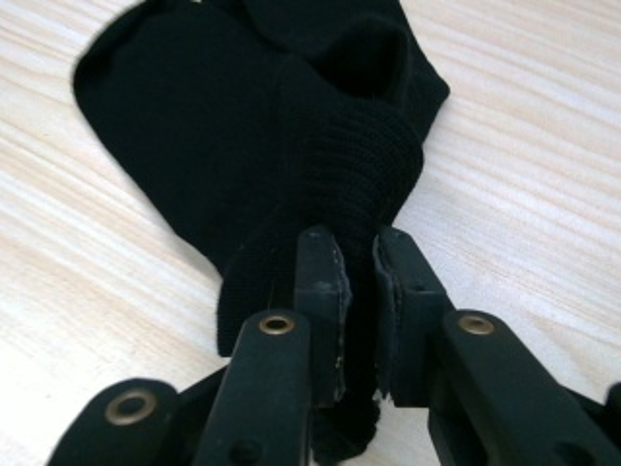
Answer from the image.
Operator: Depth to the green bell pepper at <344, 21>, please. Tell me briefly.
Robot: No green bell pepper in view, so I can't say.
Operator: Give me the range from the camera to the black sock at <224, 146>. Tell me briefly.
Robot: That's 186 mm.
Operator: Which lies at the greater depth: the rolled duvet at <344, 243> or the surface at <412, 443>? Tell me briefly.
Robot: I can't find the rolled duvet in this picture.
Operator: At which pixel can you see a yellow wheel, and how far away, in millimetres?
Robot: This photo doesn't show any yellow wheel.
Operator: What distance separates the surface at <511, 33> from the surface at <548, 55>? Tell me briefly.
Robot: Best guess: 21 mm.
